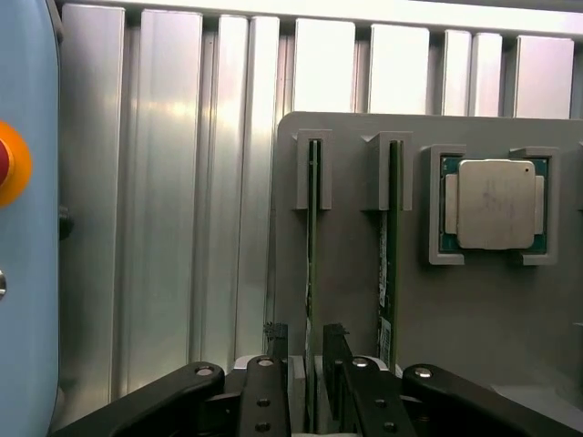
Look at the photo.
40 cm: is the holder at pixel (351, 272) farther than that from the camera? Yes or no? No.
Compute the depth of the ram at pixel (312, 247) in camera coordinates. 16.0 cm.
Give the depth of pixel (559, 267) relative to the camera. 18.7 cm.
